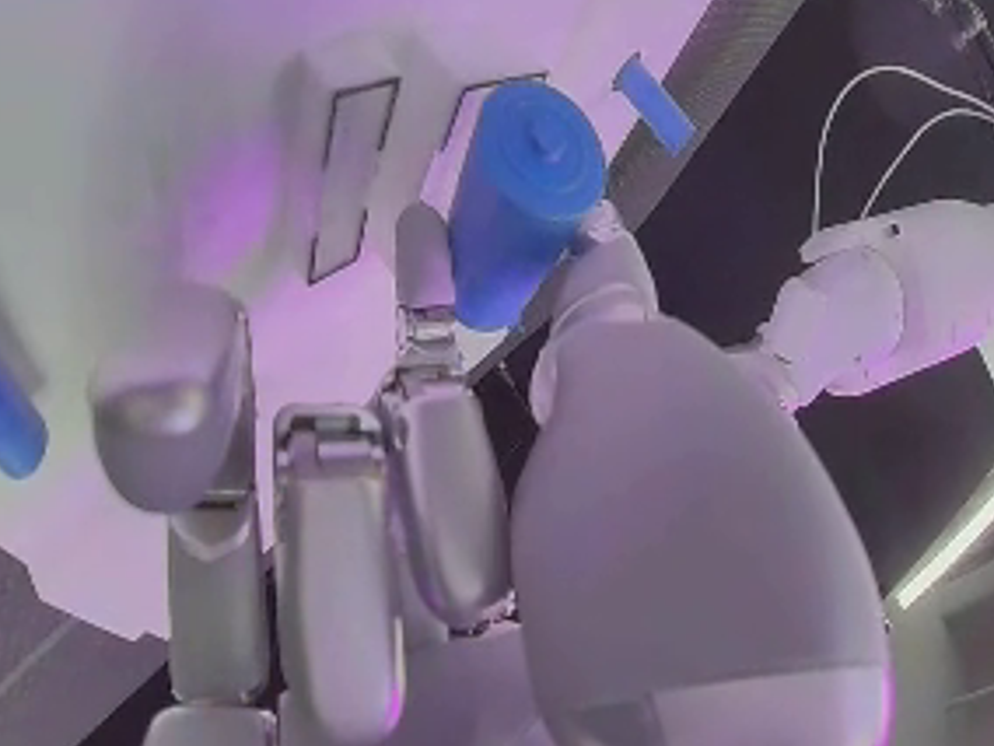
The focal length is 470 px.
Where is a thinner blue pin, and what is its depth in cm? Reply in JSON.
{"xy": [635, 82], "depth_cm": 20.3}
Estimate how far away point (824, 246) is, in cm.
32.8
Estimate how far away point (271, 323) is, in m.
0.141
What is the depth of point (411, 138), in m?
0.116
